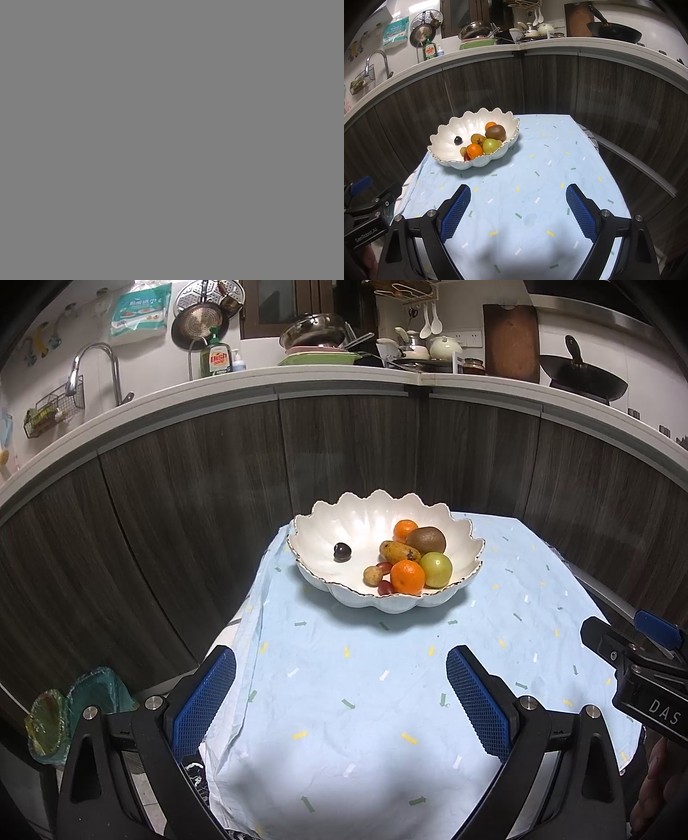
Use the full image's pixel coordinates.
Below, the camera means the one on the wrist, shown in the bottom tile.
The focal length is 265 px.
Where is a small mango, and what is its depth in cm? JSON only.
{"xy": [399, 552], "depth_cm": 35.9}
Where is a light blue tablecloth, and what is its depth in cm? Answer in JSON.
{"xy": [366, 689], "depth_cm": 24.7}
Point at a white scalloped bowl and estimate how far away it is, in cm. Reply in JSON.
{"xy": [327, 525], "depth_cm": 44.7}
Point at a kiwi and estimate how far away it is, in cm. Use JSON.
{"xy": [426, 538], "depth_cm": 37.9}
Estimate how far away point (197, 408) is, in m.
0.385
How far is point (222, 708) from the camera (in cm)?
22.3
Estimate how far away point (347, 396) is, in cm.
54.4
